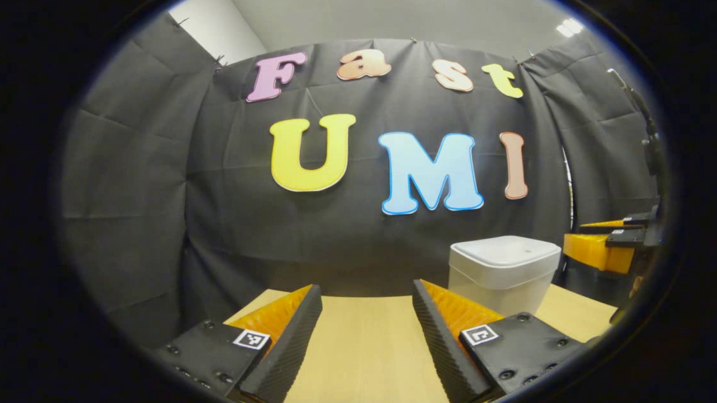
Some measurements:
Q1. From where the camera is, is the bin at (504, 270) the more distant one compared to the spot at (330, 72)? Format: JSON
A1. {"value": false}

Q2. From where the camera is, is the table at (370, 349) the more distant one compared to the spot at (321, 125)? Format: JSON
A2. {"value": false}

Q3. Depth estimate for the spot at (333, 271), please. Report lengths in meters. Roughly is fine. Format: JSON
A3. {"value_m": 0.75}

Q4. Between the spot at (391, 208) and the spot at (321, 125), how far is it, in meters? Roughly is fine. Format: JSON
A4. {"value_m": 0.47}

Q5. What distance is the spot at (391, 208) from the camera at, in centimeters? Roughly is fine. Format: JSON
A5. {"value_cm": 72}

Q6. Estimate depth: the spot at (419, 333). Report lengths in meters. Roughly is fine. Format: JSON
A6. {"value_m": 0.46}

